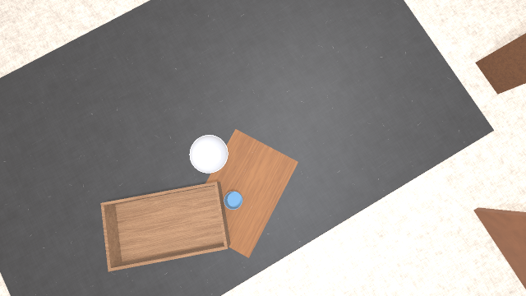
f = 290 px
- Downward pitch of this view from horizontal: 82°
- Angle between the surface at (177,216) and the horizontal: 0°
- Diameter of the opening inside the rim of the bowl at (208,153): 4.9 inches
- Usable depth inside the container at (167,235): 2.8 inches
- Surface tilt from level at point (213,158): 0°
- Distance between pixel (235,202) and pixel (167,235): 9.8 inches
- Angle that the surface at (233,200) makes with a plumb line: 89°
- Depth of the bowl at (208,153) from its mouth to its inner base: 2.0 inches
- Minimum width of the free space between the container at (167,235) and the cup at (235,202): 0.4 inches
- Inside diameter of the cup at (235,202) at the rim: 2.2 inches
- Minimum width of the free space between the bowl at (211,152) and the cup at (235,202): 3.2 inches
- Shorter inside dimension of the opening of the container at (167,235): 7.5 inches
